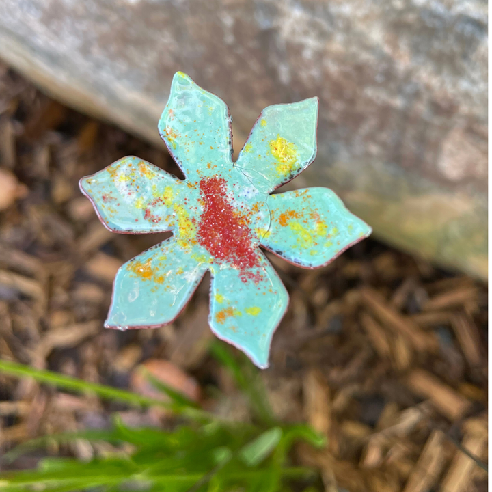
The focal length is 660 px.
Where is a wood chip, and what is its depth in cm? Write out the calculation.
Position in the image: (398, 320)
Endpoints: (361, 291), (434, 350)
Apparent size = √((434 - 361)² + (350 - 291)²) = 94 px
Real size ≈ 4.5 cm
Distance from the camera = focal length · real size / apparent size = 660 · 4.5 / 94 = 31.6 cm
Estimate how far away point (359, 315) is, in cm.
32.2
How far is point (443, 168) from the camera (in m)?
0.248
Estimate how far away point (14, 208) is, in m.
0.361
